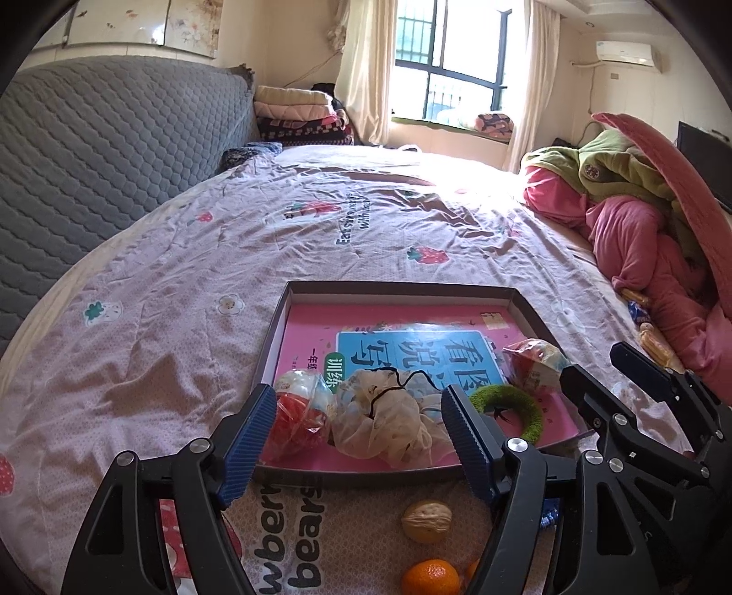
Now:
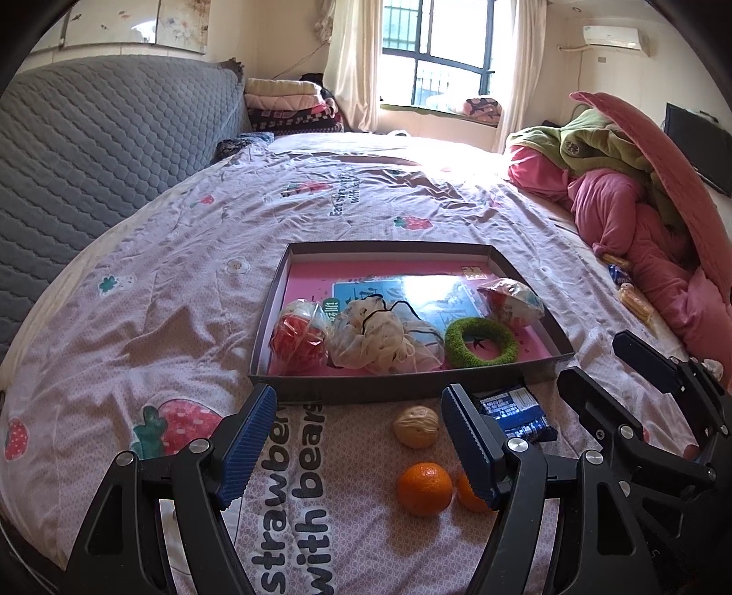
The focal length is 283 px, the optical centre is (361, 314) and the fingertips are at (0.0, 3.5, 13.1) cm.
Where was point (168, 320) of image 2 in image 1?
[151, 368]
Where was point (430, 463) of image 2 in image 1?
[438, 561]
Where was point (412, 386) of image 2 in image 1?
[425, 477]
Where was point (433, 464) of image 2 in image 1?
[442, 561]
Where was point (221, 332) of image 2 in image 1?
[210, 387]
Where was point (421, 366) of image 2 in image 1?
[436, 452]
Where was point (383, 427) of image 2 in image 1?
[389, 520]
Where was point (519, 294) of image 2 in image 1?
[549, 361]
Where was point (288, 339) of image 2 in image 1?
[282, 425]
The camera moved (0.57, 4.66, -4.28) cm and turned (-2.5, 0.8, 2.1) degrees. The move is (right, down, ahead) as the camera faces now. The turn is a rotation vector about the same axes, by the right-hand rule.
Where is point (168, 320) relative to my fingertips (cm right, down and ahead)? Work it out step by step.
Same point in image 1: (151, 368)
Lens distortion: too large to triangulate
Estimated depth ≈ 26.9 cm
Right of the camera ≈ -22.1 cm
Down from the camera ≈ 0.7 cm
Offset = (right, down, depth) − fingertips = (-22.1, 0.7, 26.9) − (0.0, 3.5, 13.1) = (-22.1, -2.8, 13.8) cm
Between the fingers? no
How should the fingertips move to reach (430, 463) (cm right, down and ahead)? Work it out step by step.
Same point in image 1: (438, 561)
Lens distortion: too large to triangulate
Estimated depth ≈ 17.3 cm
Right of the camera ≈ 4.8 cm
Down from the camera ≈ 10.4 cm
Offset = (right, down, depth) − fingertips = (4.8, 10.4, 17.3) − (0.0, 3.5, 13.1) = (4.8, 6.9, 4.2) cm
Between the fingers? no
